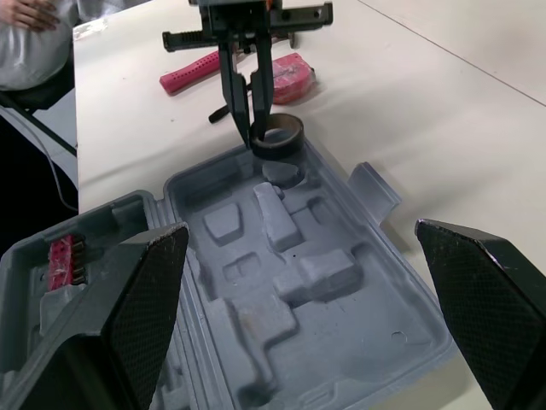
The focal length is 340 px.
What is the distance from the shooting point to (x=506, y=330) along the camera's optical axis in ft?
0.211

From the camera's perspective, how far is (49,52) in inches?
39.98

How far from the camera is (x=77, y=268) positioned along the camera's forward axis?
24.2 cm

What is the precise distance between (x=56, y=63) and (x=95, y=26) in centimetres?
61.4

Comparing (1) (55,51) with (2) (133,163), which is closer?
(2) (133,163)

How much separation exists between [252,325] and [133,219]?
132 millimetres

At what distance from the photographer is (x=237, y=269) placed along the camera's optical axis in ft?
0.723

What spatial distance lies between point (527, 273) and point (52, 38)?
1.294 meters

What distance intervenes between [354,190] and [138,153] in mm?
219

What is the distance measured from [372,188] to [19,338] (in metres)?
0.253

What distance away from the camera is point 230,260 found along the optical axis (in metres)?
0.225

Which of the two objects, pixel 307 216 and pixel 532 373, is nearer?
pixel 532 373

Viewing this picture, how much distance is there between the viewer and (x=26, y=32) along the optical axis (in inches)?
38.51

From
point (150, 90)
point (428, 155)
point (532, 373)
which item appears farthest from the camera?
point (150, 90)

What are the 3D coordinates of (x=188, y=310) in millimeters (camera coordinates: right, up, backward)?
(-50, -62, -198)

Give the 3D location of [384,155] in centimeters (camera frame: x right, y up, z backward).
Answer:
(8.9, 4.1, -26.6)

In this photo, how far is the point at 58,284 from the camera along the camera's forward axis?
22.7cm

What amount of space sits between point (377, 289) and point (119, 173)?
250 mm

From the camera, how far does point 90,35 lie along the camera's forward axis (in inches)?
21.45

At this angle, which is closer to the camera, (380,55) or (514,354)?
(514,354)

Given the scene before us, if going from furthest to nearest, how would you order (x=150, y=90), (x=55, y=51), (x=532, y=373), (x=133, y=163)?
(x=55, y=51), (x=150, y=90), (x=133, y=163), (x=532, y=373)

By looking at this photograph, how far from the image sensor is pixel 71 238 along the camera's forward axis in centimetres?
25.3

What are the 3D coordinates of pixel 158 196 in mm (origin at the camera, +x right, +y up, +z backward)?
(-97, 8, -284)
